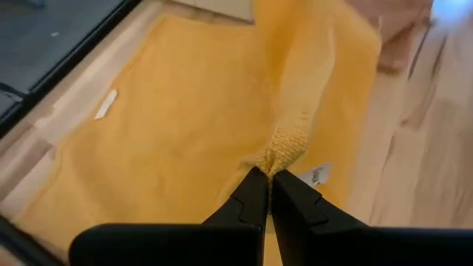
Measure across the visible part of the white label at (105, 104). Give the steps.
Real size ~ 6.3 cm
Edges: (96, 119), (115, 90)
Size in pixels = sqrt((115 - 96)**2 + (119 - 90)**2) = 35 px
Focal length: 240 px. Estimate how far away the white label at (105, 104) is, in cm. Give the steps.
Distance from the camera = focal length * real size / size in pixels = 240 * 6.3 / 35 = 43.2 cm
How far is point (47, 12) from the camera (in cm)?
55.2
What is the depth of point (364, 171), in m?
0.34
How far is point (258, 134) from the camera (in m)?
0.38
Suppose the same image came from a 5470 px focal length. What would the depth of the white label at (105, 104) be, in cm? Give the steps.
Distance from the camera = focal length * real size / size in pixels = 5470 * 6.3 / 35 = 984.6 cm
